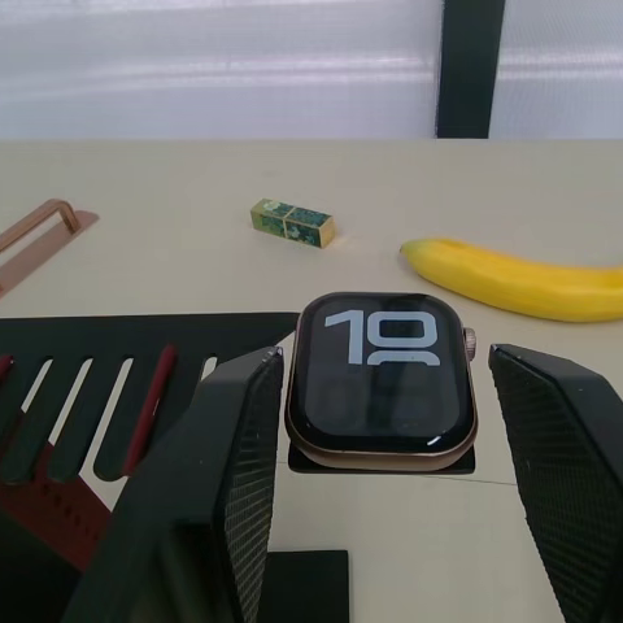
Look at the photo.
1. Suppose the image is cut down the middle and the two halves trade places. Would the banana then sit in the left-hand half?
yes
2. Of the copper handle-shaped bar or the banana, which would a left-moving sweep hit last?
the copper handle-shaped bar
3. Turned a quarter turn counterclockwise, would the small green block at pixel column 292, row 221 sit above the copper handle-shaped bar in the picture?
yes
